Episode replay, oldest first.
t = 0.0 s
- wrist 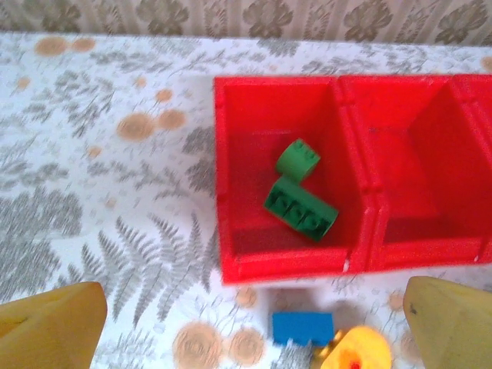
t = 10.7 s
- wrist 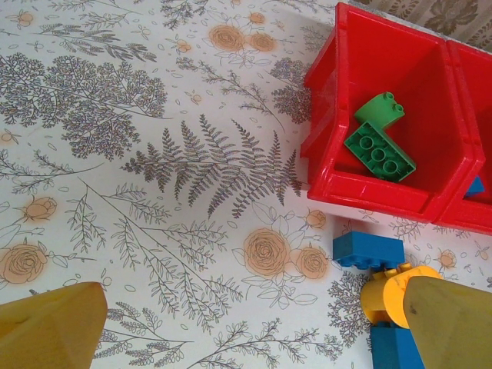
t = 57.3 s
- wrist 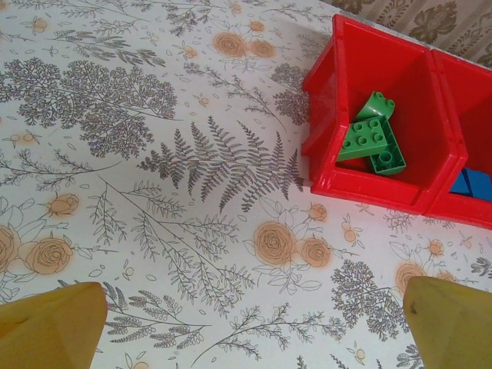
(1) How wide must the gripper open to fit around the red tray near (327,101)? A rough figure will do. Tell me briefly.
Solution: Best guess: 147mm.
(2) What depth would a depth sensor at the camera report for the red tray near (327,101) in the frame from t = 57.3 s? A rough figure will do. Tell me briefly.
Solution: 306mm, roughly.
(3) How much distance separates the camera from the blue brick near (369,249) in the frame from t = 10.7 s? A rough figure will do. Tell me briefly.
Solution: Depth: 237mm.
